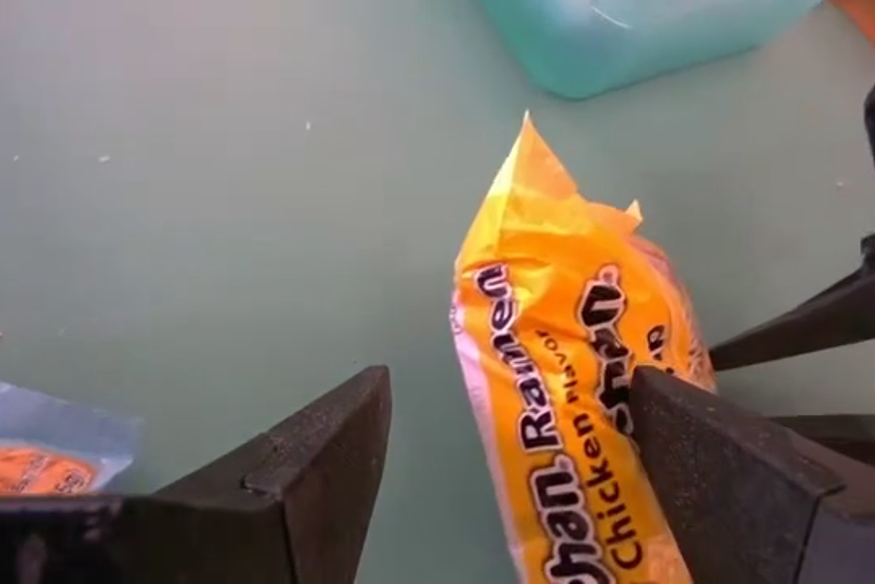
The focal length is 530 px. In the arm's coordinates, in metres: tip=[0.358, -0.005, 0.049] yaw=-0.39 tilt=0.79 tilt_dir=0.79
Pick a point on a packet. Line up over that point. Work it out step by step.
Packet: at (566, 382)
Where the gripper would land: (513, 388)
Offset right in the picture ≈ 0.009 m
Offset up in the picture ≈ 0.000 m
Picture right, in the arm's axes = (cos(yaw), sin(yaw)) = (cos(-0.39), sin(-0.39)) = (0.925, -0.380)
Picture up, in the arm's axes = (-sin(yaw), cos(yaw)) = (0.380, 0.925)
Move = offset right × picture right + offset up × picture up = 0.009 × (0.925, -0.380) + 0.000 × (0.380, 0.925) = (0.008, -0.003) m
Target = tip + move = (0.358, -0.005) + (0.008, -0.003) = (0.366, -0.008) m
Length of the move = √(0.008² + (-0.003)²) = 0.009 m
Lined up already (within 0.02 m)? 0.009 < 0.02, so yes
